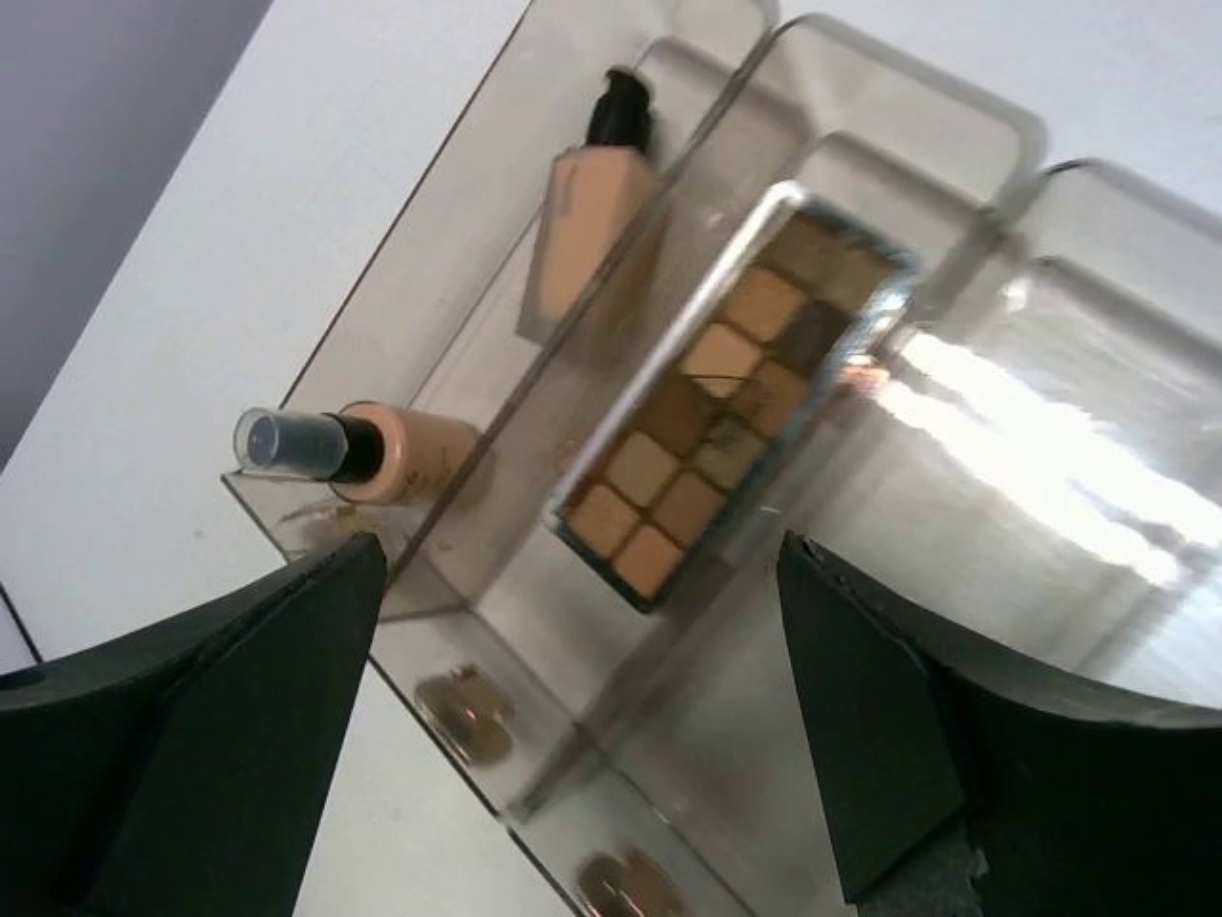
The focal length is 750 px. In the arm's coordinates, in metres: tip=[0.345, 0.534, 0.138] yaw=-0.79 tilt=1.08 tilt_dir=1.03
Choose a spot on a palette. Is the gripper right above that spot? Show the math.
Palette: pixel (732, 386)
Spot straight below the gripper: (706, 561)
Offset right in the picture ~ 0.011 m
Offset up in the picture ~ 0.051 m
Picture right, in the arm's axes = (cos(yaw), sin(yaw)) = (cos(-0.79), sin(-0.79)) = (0.704, -0.710)
Picture up, in the arm's axes = (-sin(yaw), cos(yaw)) = (0.710, 0.704)
Move = offset right * picture right + offset up * picture up = 0.011 * (0.704, -0.710) + 0.051 * (0.710, 0.704) = (0.044, 0.028) m
New position = tip + move = (0.345, 0.534) + (0.044, 0.028) = (0.389, 0.562) m
Distance to move = sqrt(0.044**2 + 0.028**2) = 0.052 m
Lined up (within 0.02 m)? 0.052 >= 0.02, so no
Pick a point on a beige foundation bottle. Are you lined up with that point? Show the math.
Beige foundation bottle: pixel (604, 176)
Spot straight below the gripper: (706, 561)
Offset right in the picture ~ -0.030 m
Offset up in the picture ~ 0.124 m
Picture right, in the arm's axes = (cos(yaw), sin(yaw)) = (cos(-0.79), sin(-0.79)) = (0.704, -0.710)
Picture up, in the arm's axes = (-sin(yaw), cos(yaw)) = (0.710, 0.704)
Move = offset right * picture right + offset up * picture up = -0.030 * (0.704, -0.710) + 0.124 * (0.710, 0.704) = (0.067, 0.109) m
New position = tip + move = (0.345, 0.534) + (0.067, 0.109) = (0.412, 0.643) m
Distance to move = sqrt(0.067**2 + 0.109**2) = 0.128 m
Lined up (within 0.02 m)? 0.128 >= 0.02, so no
